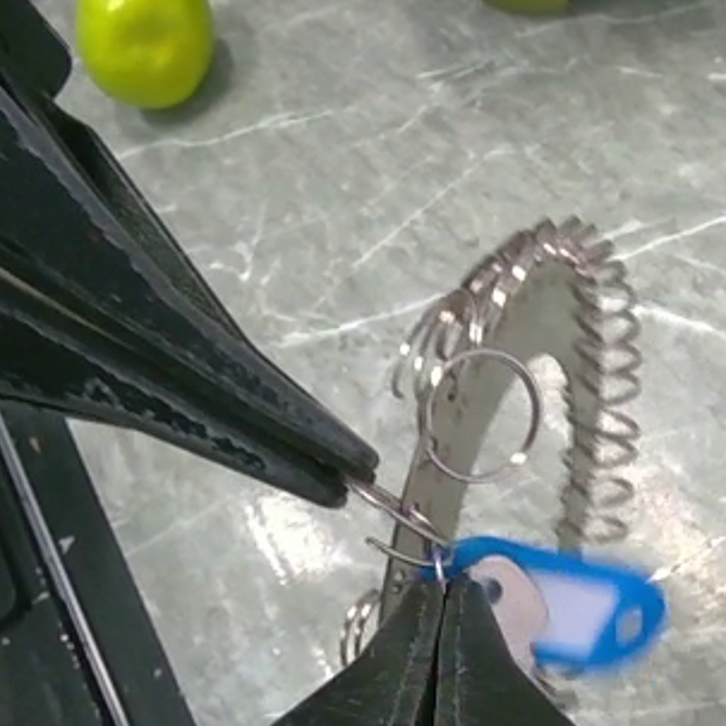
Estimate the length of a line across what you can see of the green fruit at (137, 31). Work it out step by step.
Actual size ~ 6.9 cm
Opposite edges: (75, 31), (212, 31)
Size in pixels = 212 - 75 = 137 px
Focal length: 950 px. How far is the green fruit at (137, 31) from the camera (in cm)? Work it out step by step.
Distance = focal length * actual size / size in pixels = 950 * 6.9 / 137 = 47.8 cm
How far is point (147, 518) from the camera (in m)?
0.46
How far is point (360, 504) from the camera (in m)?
0.43
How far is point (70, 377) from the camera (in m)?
0.12
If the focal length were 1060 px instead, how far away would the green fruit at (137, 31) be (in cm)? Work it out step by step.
Distance = focal length * actual size / size in pixels = 1060 * 6.9 / 137 = 53.4 cm
